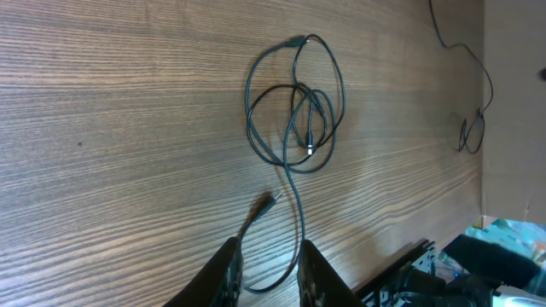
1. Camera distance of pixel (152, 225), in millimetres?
268 millimetres.
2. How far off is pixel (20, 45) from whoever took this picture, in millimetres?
205 millimetres.
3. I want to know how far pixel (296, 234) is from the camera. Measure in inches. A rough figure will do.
15 inches.
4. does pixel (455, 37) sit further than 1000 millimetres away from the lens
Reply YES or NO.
NO.
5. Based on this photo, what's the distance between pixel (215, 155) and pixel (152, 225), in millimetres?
94 millimetres.
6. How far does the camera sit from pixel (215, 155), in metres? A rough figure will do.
0.31 metres.
